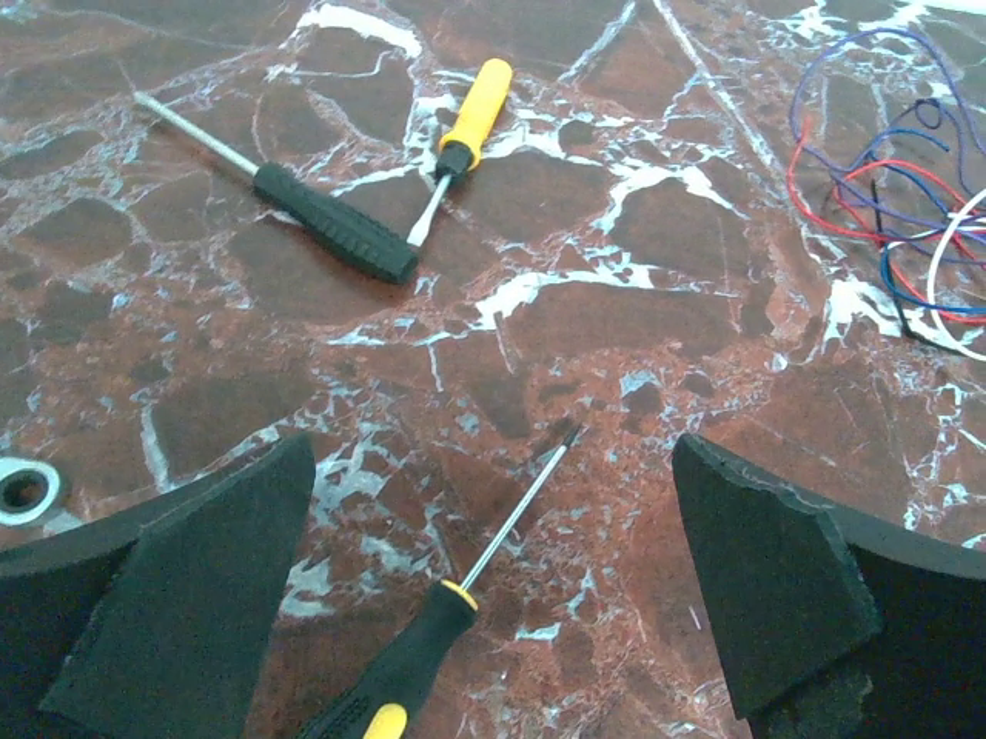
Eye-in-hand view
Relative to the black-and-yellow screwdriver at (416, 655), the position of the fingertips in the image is higher.
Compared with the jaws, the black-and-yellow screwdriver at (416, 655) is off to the left.
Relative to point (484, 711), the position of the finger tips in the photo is higher.
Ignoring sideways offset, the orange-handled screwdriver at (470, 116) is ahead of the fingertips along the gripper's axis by 18.4 cm.
